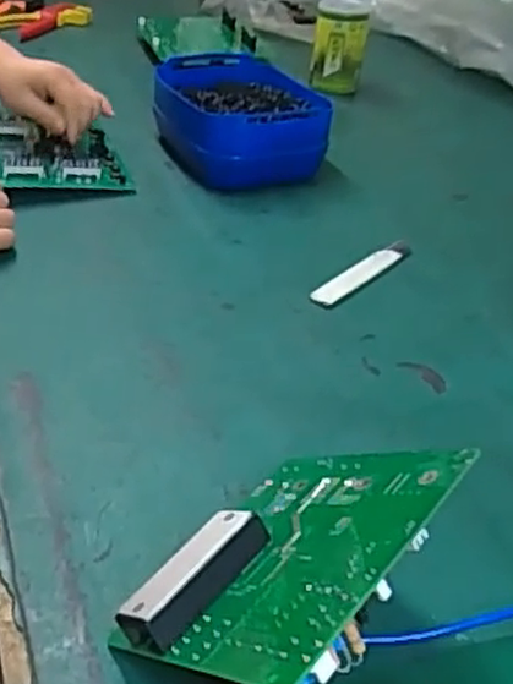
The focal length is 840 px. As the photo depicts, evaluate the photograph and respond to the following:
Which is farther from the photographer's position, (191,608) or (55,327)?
(55,327)

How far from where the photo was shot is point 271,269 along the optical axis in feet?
2.409

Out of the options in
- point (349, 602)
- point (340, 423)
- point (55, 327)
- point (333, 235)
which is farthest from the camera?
point (333, 235)

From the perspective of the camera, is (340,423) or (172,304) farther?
(172,304)

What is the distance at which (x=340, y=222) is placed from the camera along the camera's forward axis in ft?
2.681

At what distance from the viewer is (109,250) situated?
74.7 cm

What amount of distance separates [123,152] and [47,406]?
1.359ft

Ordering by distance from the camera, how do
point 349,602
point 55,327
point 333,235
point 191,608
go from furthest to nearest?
point 333,235 → point 55,327 → point 191,608 → point 349,602

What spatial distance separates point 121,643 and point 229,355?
264mm

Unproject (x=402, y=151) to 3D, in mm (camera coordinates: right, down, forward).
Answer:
(165, -220, 982)

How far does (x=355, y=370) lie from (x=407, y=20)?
0.853 metres

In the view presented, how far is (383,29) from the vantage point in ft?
4.364

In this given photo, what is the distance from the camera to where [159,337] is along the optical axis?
2.129 feet

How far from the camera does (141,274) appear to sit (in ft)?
2.366

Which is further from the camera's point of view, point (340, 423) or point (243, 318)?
point (243, 318)

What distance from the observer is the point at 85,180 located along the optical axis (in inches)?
32.33

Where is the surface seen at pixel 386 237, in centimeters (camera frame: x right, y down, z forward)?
(11.8, -9.8, 79.6)

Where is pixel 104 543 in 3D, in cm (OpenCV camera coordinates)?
(-8.7, 11.5, 47.8)

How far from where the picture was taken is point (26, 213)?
2.530ft

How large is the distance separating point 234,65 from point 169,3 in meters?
0.565

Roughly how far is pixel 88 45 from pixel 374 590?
44.61 inches

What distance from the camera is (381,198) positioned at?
0.875 m

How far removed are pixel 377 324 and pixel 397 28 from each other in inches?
31.32
